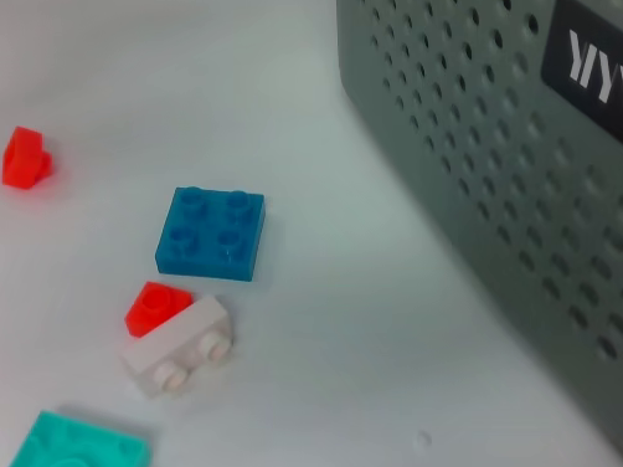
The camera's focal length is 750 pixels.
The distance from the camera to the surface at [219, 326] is 22.4 centimeters.
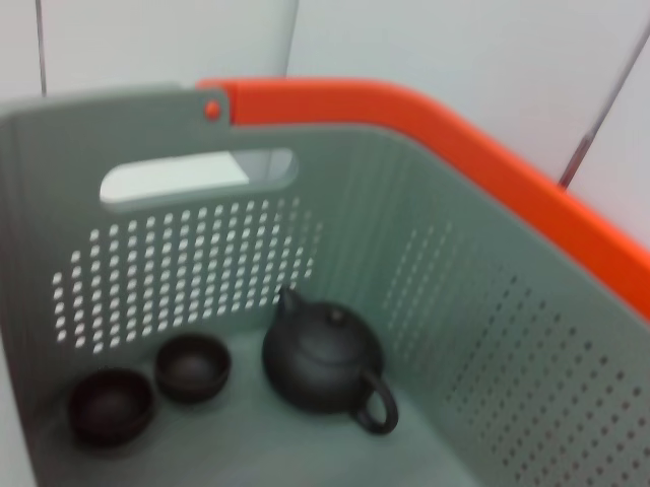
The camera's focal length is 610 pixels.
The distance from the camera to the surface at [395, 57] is 49.1 centimeters.
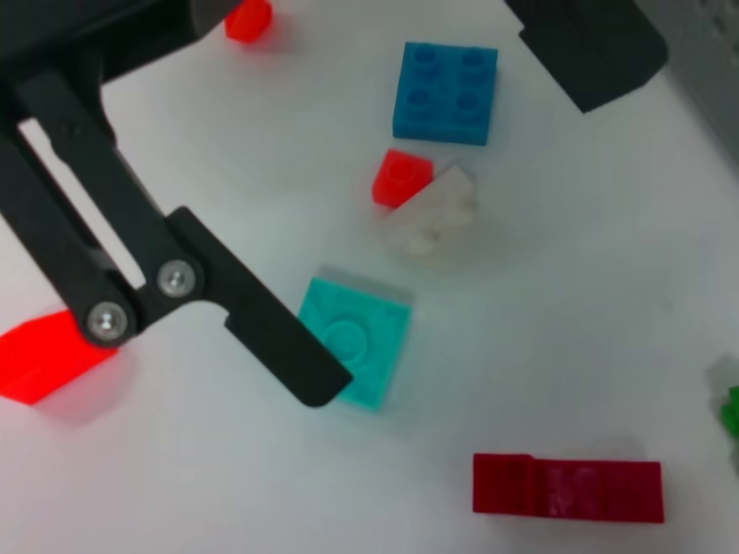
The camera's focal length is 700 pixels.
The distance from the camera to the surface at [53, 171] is 24.1 centimeters.
